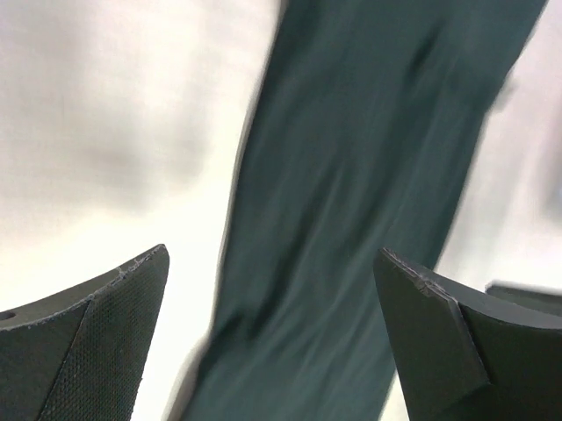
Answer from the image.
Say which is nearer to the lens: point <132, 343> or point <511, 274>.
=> point <132, 343>
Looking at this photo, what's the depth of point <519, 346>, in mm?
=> approx. 62 mm
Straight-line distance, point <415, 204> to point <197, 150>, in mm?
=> approx. 207 mm
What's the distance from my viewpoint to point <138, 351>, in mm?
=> approx. 115 mm
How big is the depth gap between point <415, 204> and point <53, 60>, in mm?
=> approx. 154 mm
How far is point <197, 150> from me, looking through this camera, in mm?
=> approx. 205 mm
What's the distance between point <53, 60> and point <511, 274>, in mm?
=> approx. 519 mm
